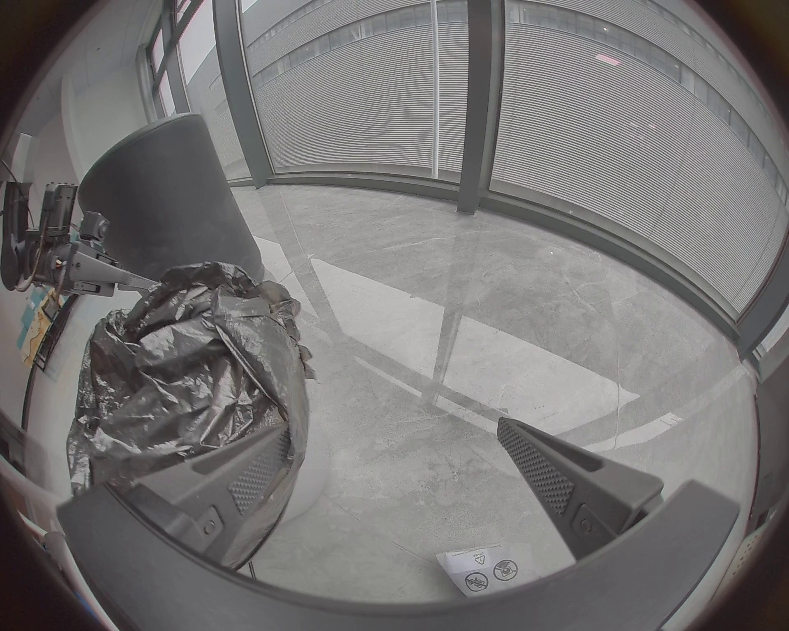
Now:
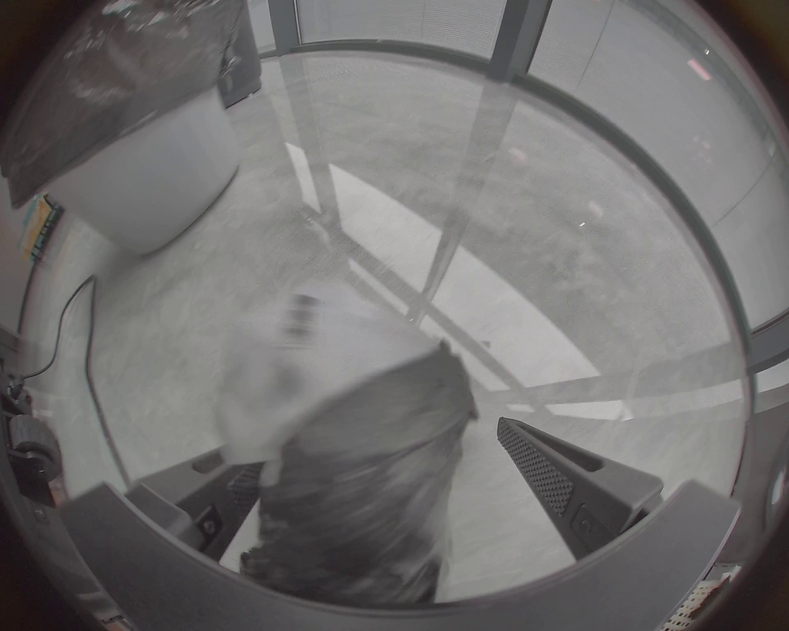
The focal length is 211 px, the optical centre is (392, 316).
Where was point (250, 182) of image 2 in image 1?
[348, 468]
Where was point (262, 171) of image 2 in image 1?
[352, 455]
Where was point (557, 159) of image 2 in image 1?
[550, 355]
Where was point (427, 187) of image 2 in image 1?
[476, 459]
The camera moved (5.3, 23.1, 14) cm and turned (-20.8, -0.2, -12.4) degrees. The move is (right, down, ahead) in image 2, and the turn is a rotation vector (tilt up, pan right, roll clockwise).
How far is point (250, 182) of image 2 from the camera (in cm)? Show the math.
In image 1: (348, 468)
Lens distortion: too large to triangulate
Depth ~ 17.1 cm
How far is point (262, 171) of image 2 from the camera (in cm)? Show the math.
In image 1: (352, 455)
Lens distortion: too large to triangulate
Depth ~ 17.7 cm
